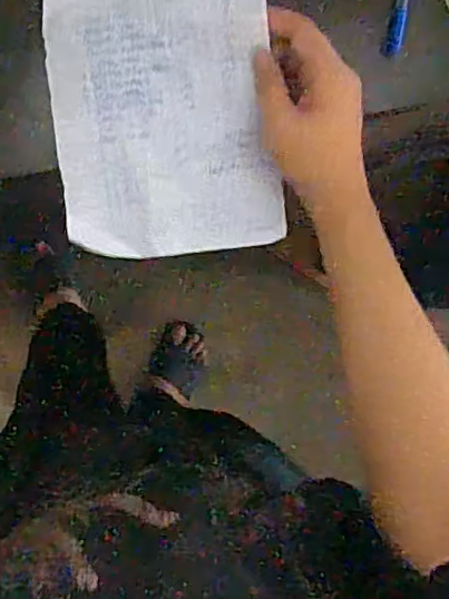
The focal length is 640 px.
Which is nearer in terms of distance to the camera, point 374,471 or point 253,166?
point 374,471

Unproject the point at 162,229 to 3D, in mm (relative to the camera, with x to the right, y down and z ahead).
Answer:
(-47, -52, 475)

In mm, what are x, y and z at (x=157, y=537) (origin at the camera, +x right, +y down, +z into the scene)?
(-38, 133, 365)

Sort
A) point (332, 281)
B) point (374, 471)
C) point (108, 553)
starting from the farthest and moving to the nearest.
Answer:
point (332, 281), point (374, 471), point (108, 553)

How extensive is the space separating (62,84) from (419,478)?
0.363 m

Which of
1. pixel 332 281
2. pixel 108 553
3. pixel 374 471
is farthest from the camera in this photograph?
pixel 332 281

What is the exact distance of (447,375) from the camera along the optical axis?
402 mm

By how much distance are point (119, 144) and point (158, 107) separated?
4.0 centimetres

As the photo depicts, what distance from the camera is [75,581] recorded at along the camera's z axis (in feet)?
1.067

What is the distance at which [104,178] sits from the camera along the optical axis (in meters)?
0.474

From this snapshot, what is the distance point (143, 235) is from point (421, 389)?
0.221 metres

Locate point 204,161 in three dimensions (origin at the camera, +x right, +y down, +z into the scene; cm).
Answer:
(-1.5, -10.2, 46.9)

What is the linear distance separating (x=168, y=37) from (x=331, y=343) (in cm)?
24.7

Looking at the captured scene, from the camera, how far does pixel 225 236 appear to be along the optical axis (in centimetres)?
48.0

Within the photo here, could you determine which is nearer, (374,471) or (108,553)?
(108,553)

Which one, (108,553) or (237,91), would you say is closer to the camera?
(108,553)

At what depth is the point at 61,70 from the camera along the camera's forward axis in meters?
0.467

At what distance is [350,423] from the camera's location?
41.4cm

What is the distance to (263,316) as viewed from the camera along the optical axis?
1.521 ft

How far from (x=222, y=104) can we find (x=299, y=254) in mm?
122

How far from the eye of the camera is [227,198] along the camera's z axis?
476 millimetres

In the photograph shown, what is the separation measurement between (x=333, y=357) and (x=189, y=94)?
214mm

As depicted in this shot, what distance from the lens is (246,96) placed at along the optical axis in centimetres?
45.7
